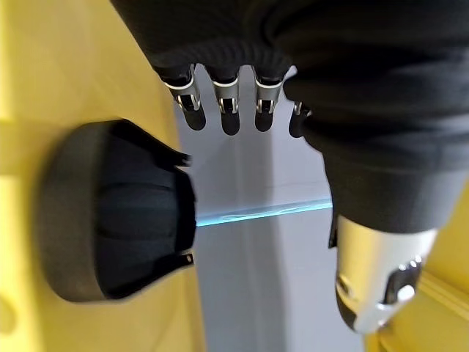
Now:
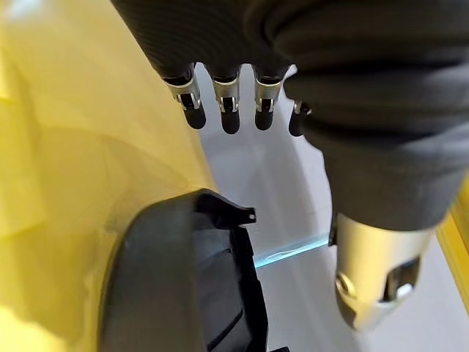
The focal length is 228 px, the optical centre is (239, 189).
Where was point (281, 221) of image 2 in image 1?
[242, 188]
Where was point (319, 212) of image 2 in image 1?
[276, 186]
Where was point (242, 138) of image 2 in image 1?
hidden
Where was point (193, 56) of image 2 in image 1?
on the gripper
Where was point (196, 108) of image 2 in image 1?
on the gripper
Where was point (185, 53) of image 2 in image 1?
on the gripper
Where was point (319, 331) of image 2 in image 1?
[254, 284]
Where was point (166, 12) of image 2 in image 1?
on the gripper
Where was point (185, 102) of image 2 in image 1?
on the gripper
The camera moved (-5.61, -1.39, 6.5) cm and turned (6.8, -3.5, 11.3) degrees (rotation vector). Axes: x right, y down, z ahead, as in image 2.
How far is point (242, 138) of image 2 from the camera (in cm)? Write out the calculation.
In image 1: hidden, so can't triangulate
Estimated depth ≈ 63.4 cm
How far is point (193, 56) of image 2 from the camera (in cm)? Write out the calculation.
In image 1: it moves with the camera, so can't triangulate
Estimated depth ≈ 8.8 cm
